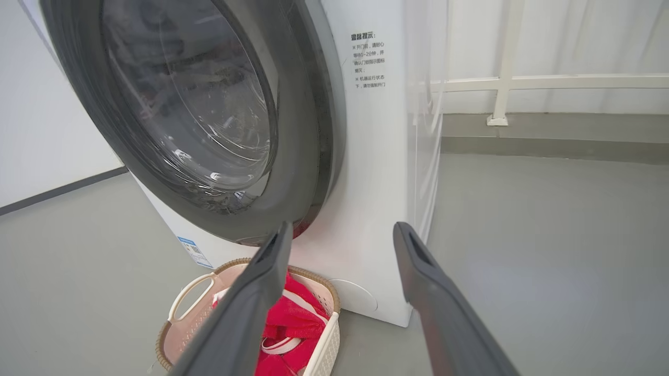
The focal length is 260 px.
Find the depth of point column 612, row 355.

Around 414 millimetres

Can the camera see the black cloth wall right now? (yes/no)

No

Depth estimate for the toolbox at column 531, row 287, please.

No toolbox visible

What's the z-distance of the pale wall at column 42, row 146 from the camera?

Around 1289 millimetres

